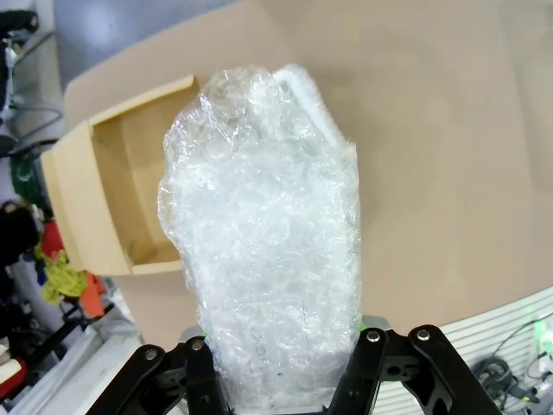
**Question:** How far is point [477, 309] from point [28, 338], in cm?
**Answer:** Around 270.3cm.

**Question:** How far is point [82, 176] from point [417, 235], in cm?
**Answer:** Around 52.4cm.

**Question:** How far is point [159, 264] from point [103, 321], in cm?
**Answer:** Around 170.6cm.

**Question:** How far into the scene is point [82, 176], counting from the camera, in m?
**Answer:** Around 0.412m.

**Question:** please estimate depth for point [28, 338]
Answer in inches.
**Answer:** Around 66.9in.

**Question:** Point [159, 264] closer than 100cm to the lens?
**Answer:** Yes.

